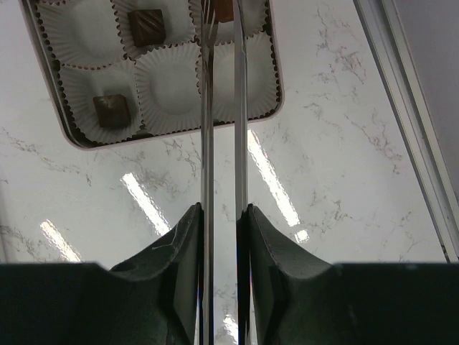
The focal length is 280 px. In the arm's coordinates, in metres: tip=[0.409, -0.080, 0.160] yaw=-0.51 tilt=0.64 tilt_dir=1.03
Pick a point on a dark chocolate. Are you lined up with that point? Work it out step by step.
Dark chocolate: pixel (147, 21)
Going straight down, the gripper lands at: (222, 160)
Offset right in the image: about -0.061 m
Offset up in the image: about 0.123 m
Image right, in the arm's axes = (cos(yaw), sin(yaw)) = (cos(-0.51), sin(-0.51)) = (0.873, -0.488)
Image up, in the arm's axes = (-sin(yaw), cos(yaw)) = (0.488, 0.873)
Move = offset right * image right + offset up * image up = -0.061 * (0.873, -0.488) + 0.123 * (0.488, 0.873) = (0.007, 0.137) m
Goal = tip + move = (0.409, -0.080) + (0.007, 0.137) = (0.416, 0.057) m
Distance to move = sqrt(0.007^2 + 0.137^2) = 0.137 m
Lined up (within 0.02 m)? 0.137 >= 0.02, so no
